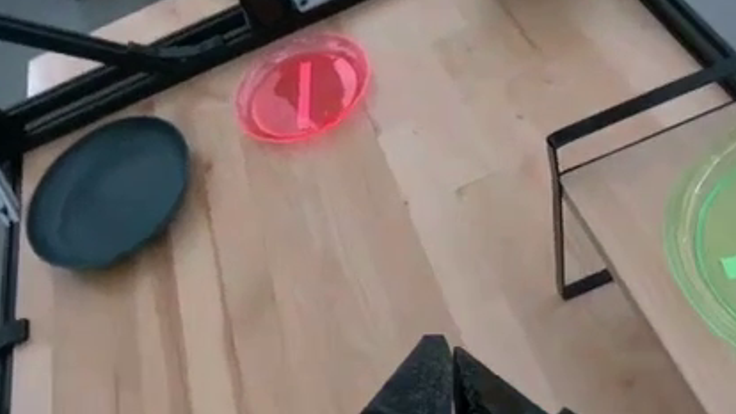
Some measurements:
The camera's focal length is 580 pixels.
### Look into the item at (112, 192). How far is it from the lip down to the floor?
about 1.8 cm

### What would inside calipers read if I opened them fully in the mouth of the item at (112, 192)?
about 17.5 cm

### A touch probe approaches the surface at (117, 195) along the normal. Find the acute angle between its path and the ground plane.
about 89 degrees

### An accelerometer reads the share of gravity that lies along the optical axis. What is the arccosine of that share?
about 37 degrees

